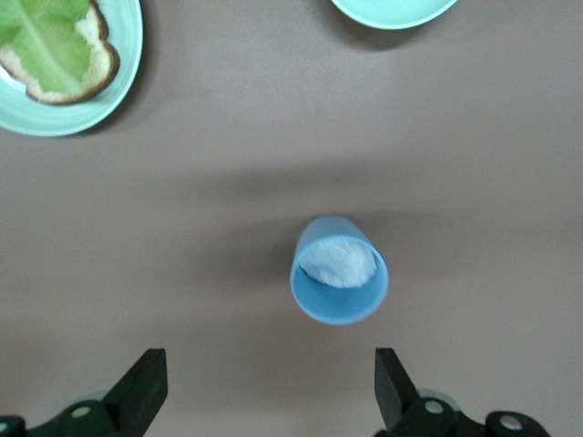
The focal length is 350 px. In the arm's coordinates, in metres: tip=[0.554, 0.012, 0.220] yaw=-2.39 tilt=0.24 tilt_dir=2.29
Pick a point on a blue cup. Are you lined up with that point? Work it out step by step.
Blue cup: at (332, 305)
Going straight down, the gripper lands at: (285, 212)
Error right in the picture ≈ 0.045 m
Error up in the picture ≈ -0.066 m
Picture right, in the arm's axes = (cos(yaw), sin(yaw)) = (cos(-2.39), sin(-2.39)) = (-0.731, -0.683)
Picture up, in the arm's axes = (-sin(yaw), cos(yaw)) = (0.683, -0.731)
Move = error right × picture right + error up × picture up = 0.045 × (-0.731, -0.683) + (-0.066) × (0.683, -0.731) = (-0.078, 0.018) m
New position = tip + move = (0.554, 0.012) + (-0.078, 0.018) = (0.476, 0.030) m
Distance to move = √((-0.078)² + 0.018²) = 0.080 m
Lined up (within 0.02 m)? 0.080 ≥ 0.02, so no
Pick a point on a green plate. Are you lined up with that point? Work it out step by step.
Green plate: at (25, 116)
Going straight down, the gripper lands at: (285, 212)
Error right in the picture ≈ -0.248 m
Error up in the picture ≈ 0.105 m
Picture right, in the arm's axes = (cos(yaw), sin(yaw)) = (cos(-2.39), sin(-2.39)) = (-0.731, -0.683)
Picture up, in the arm's axes = (-sin(yaw), cos(yaw)) = (0.683, -0.731)
Move = error right × picture right + error up × picture up = -0.248 × (-0.731, -0.683) + 0.105 × (0.683, -0.731) = (0.253, 0.093) m
New position = tip + move = (0.554, 0.012) + (0.253, 0.093) = (0.807, 0.105) m
Distance to move = √(0.253² + 0.093²) = 0.270 m
Lined up (within 0.02 m)? 0.270 ≥ 0.02, so no
